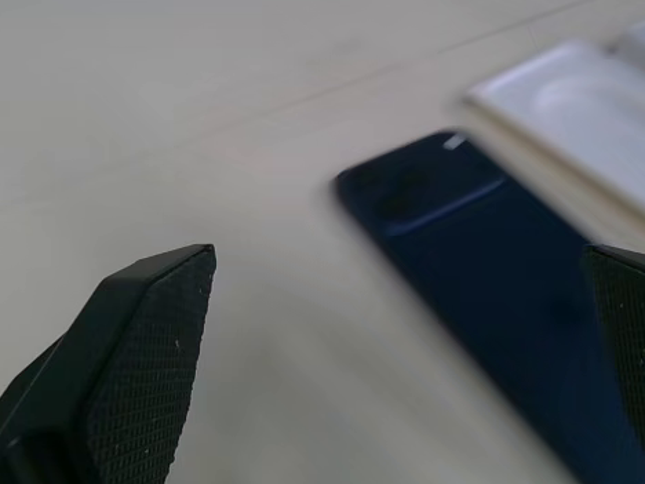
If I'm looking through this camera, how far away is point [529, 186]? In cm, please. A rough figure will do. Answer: 23 centimeters
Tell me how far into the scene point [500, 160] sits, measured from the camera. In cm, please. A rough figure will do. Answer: 23 centimeters
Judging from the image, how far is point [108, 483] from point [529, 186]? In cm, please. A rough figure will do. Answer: 20 centimeters
